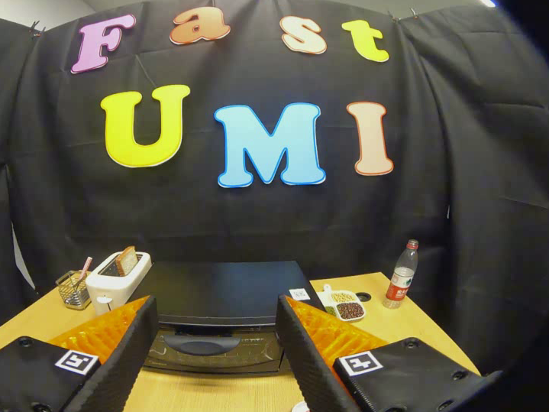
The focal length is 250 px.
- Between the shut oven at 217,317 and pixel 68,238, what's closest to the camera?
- The shut oven at 217,317
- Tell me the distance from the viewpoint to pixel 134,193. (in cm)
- 70.0 centimetres
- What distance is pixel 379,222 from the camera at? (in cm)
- 86.6 centimetres
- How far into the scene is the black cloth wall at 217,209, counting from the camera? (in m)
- 0.760 metres
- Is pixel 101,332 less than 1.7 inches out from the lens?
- No
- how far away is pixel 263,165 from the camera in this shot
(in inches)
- 29.9 inches
